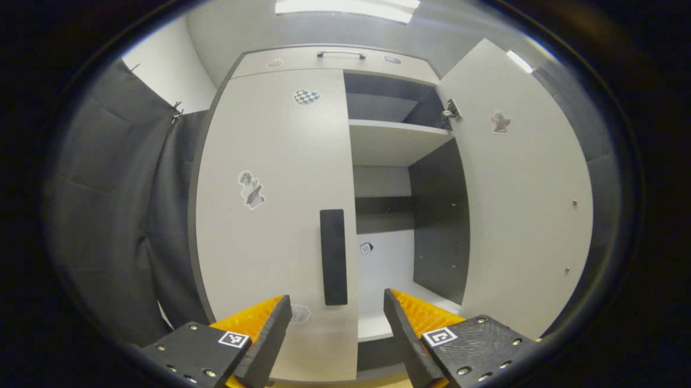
what depth is the spot at [204, 268] at
Use mm.
222 mm
what depth is the spot at [183, 243] at
Use mm.
557 mm
what depth is the black vertical handle at [333, 257] at
Use mm.
233 mm
what depth is the spot at [419, 227] at
Use mm.
574 mm
